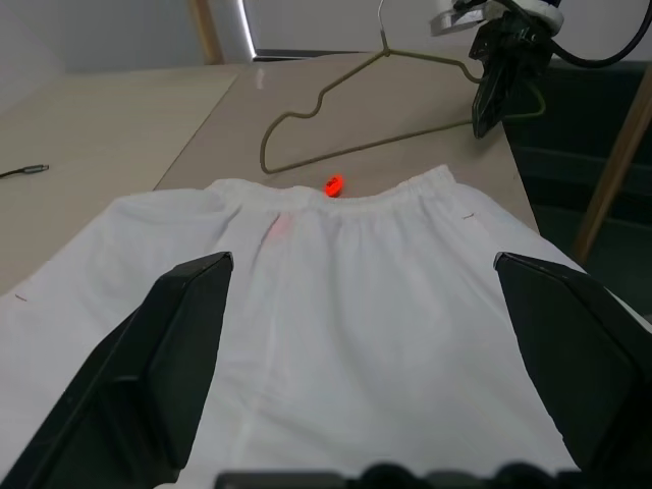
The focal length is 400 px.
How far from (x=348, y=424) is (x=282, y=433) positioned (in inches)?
1.46

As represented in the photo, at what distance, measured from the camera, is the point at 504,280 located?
102 millimetres

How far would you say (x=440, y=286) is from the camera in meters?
0.282

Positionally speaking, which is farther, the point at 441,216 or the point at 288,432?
the point at 441,216

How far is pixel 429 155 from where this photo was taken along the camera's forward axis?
0.418m

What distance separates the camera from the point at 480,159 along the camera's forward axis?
39.9 cm

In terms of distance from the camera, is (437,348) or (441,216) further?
(441,216)

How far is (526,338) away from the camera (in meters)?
0.091

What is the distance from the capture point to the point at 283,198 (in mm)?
382

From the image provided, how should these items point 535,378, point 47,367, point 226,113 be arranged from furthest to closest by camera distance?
point 226,113, point 47,367, point 535,378

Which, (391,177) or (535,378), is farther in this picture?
(391,177)

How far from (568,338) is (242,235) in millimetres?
294

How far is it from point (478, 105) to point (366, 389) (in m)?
0.290

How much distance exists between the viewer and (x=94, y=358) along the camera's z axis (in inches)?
2.52

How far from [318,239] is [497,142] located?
230mm

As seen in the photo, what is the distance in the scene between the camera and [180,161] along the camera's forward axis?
0.483 m

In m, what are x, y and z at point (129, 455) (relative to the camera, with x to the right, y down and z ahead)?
(-0.030, 0.033, 0.063)

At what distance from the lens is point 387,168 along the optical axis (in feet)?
1.348

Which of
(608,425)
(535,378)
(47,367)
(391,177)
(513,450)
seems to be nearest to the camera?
(608,425)

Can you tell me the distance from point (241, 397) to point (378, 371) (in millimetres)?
83

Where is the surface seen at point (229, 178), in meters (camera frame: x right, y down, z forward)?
(-0.101, -0.074, 0.440)

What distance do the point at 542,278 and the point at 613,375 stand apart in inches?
1.00

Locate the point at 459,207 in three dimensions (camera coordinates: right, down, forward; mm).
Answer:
(113, -32, 326)
